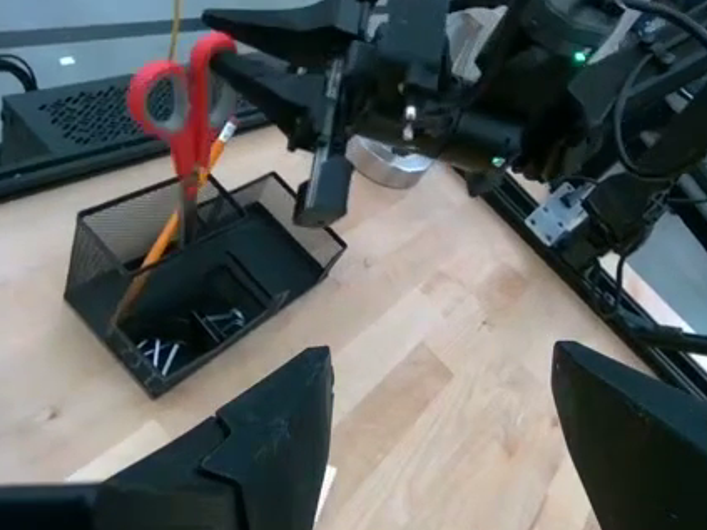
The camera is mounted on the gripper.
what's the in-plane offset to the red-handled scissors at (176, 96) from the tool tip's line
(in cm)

left by 13.4 and up by 4.2

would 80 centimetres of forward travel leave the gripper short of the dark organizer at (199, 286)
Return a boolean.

False

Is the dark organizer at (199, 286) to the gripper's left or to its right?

left

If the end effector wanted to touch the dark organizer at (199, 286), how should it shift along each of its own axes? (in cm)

left by 16.3, down by 10.8 and forward by 30.5

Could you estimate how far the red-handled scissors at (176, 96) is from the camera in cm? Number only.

31.2

